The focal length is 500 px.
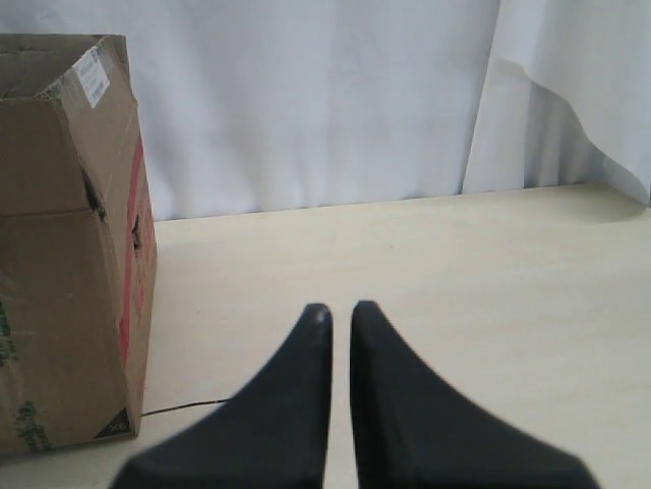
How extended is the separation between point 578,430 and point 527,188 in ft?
1.617

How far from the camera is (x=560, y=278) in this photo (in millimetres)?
559

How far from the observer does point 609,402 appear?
0.395 metres

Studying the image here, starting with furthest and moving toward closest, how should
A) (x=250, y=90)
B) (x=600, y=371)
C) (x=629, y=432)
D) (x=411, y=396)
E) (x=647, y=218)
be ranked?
(x=647, y=218), (x=250, y=90), (x=600, y=371), (x=629, y=432), (x=411, y=396)

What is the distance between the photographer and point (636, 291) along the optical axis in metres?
0.537

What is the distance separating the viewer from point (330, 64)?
63.0 cm

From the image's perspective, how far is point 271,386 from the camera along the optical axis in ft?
0.255

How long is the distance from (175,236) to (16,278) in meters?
0.353

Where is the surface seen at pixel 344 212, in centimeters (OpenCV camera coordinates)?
(2.8, -1.7, 71.3)

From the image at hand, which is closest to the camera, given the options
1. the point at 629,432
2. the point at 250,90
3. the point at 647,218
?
the point at 629,432

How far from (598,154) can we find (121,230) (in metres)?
0.741

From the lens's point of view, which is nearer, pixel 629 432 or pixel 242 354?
pixel 629 432

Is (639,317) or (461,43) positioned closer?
(639,317)

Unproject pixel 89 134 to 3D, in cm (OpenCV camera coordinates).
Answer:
(-14.1, -5.4, 30.2)

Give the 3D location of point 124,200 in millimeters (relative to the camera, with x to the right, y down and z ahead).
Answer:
(-149, -18, 377)

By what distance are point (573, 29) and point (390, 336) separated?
708mm

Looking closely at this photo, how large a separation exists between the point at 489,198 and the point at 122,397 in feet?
1.943

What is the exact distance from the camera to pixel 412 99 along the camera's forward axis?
675mm

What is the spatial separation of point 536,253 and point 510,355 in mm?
208

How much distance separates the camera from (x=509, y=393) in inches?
15.83

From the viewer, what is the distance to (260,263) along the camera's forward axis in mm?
584

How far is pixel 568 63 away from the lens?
2.263ft
